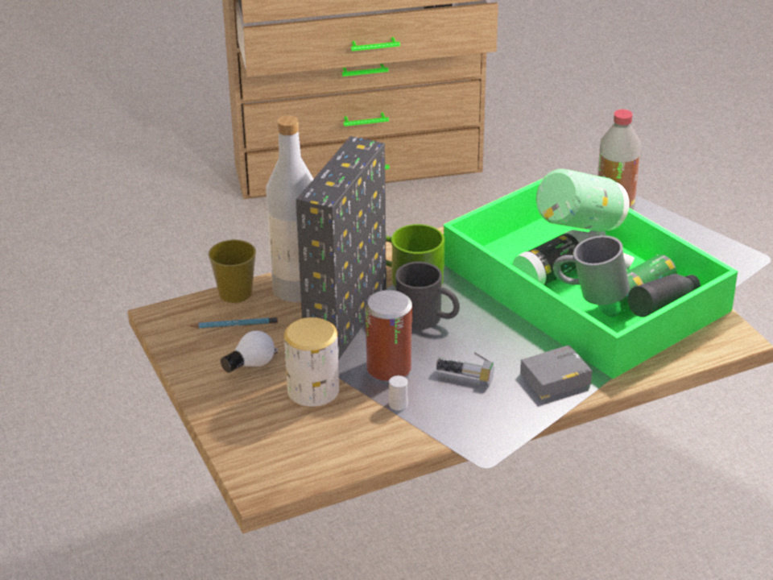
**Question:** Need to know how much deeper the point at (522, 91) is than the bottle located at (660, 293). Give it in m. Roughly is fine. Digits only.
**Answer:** 2.0

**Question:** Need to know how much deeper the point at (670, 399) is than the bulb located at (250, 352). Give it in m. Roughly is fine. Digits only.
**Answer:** 1.0

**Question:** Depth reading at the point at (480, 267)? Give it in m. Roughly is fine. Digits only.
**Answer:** 2.4

